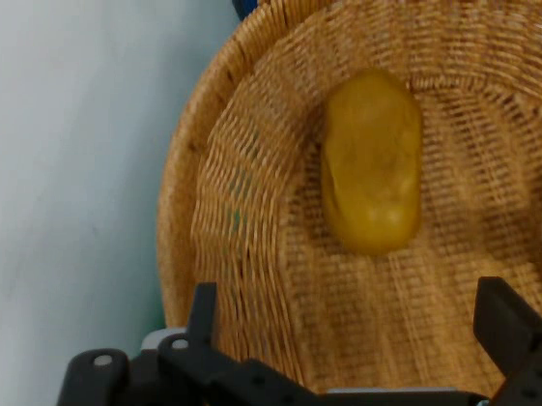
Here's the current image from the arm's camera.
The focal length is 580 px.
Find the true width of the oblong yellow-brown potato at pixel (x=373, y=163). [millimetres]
It measures about 44 mm.
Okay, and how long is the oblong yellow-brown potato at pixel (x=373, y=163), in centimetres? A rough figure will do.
It's 9 cm long.
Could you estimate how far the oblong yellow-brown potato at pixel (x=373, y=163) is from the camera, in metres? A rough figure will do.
Its depth is about 0.26 m.
